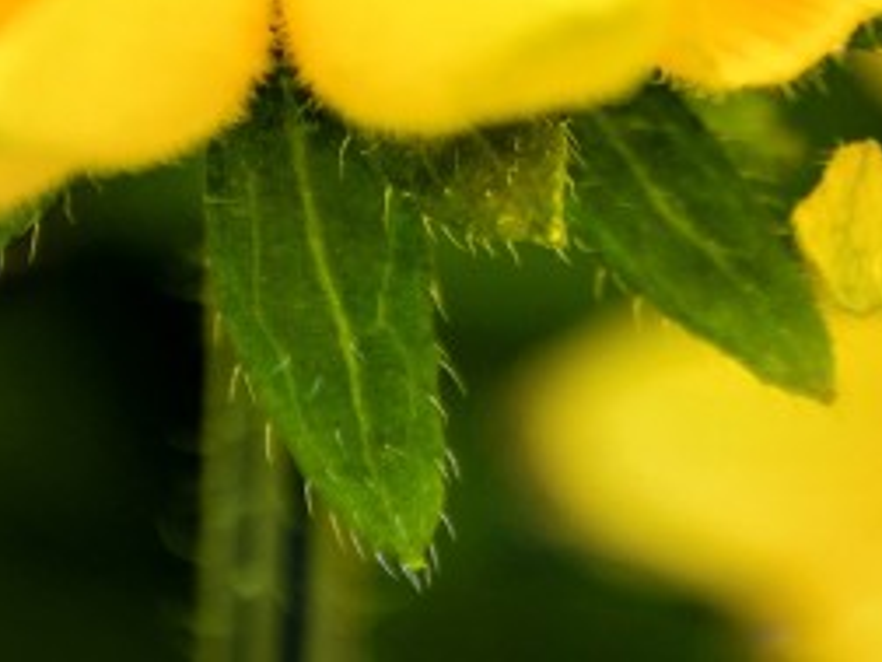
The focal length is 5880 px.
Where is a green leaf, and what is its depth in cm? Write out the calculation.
Location: (330, 316)
Edge pixels: (264, 82), (411, 569)
Span in the image = sqrt((411 - 264)^2 + (569 - 82)^2) = 509 px
Real span: about 1.2 cm
Distance = focal length * real span / span in the image = 5880 * 1.2 / 509 = 13.9 cm
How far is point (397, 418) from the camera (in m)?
0.136
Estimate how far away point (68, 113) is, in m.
0.127
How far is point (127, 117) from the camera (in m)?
0.129
